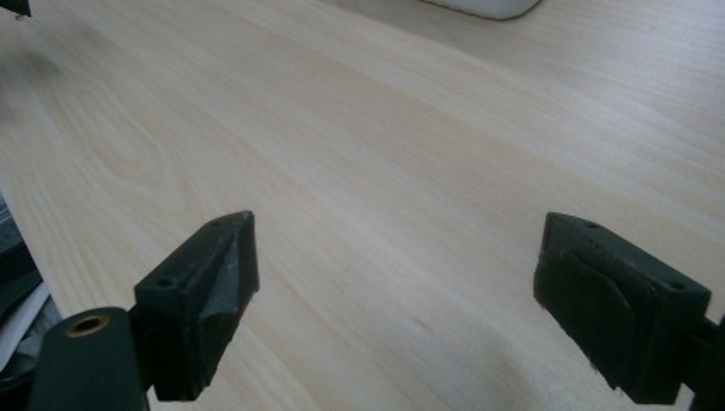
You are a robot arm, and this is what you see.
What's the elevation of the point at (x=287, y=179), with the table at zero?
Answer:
Its height is 0.0 centimeters.
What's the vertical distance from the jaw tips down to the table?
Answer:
The drop is 4.0 centimeters.
